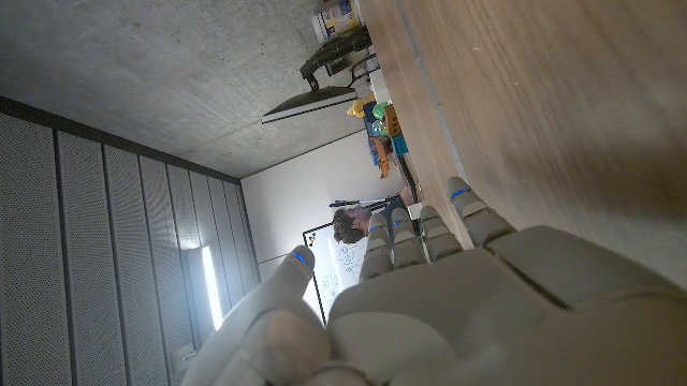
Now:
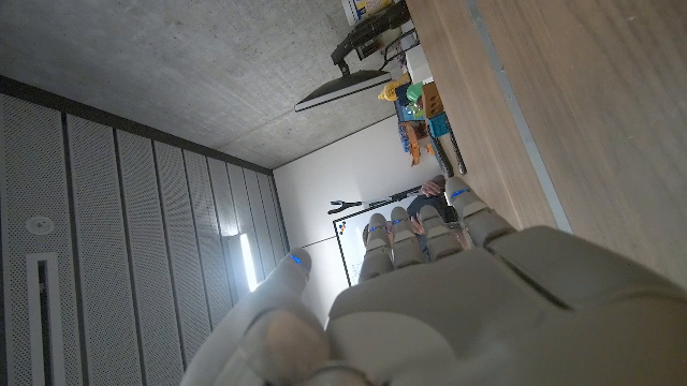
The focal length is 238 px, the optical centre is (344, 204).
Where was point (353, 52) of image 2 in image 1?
[322, 67]
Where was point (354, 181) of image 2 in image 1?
[326, 193]
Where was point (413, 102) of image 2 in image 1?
[379, 120]
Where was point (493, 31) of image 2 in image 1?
[430, 71]
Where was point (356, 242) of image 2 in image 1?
[328, 254]
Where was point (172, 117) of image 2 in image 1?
[127, 121]
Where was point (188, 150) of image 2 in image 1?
[145, 157]
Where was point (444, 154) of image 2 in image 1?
[408, 171]
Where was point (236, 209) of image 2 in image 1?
[199, 220]
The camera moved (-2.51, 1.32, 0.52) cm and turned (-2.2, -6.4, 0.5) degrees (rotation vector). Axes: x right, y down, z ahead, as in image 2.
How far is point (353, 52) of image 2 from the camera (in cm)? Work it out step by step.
Match in image 1: (322, 67)
Lens distortion: small, but non-square pixels can throw off triangulation
Depth ~ 144.7 cm
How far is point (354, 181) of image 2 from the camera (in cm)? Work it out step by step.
Match in image 1: (326, 193)
Lens distortion: small
Corrected for the turn = (326, 193) rotated by (2.2, 6.4, -0.5) degrees = (352, 184)
Disparity in y = 184 - 181 = 3 px, too small to triangulate
Depth ~ 245.5 cm
